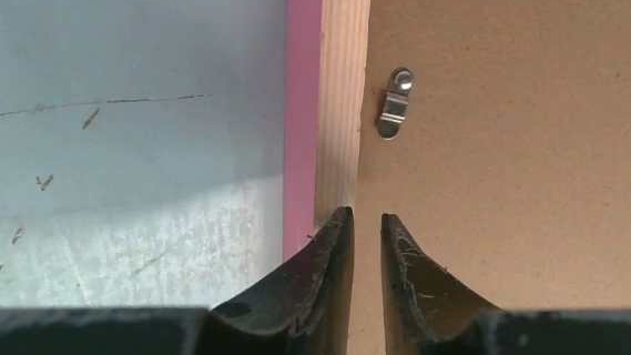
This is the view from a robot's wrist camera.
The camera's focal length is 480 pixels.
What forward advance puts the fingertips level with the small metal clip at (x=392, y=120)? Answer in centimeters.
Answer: approx. 3.6 centimeters
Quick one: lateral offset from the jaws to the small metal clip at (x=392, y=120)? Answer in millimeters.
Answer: right by 11 millimeters
